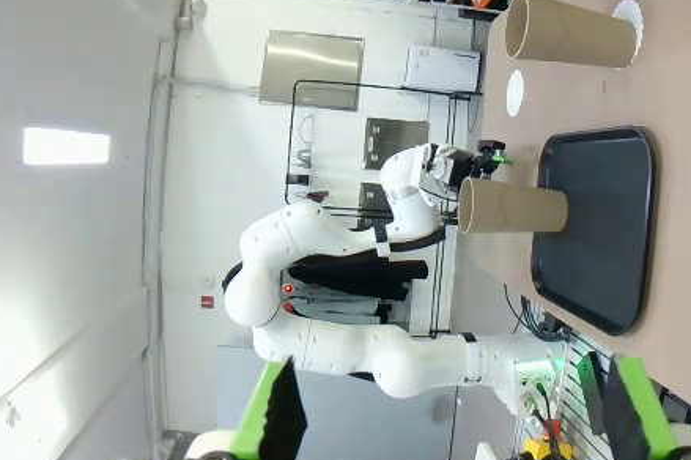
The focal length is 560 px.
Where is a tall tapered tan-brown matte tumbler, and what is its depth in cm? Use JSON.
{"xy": [493, 208], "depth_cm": 81.9}
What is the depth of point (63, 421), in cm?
266.1
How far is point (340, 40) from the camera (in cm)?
457.9
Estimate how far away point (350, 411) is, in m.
4.471
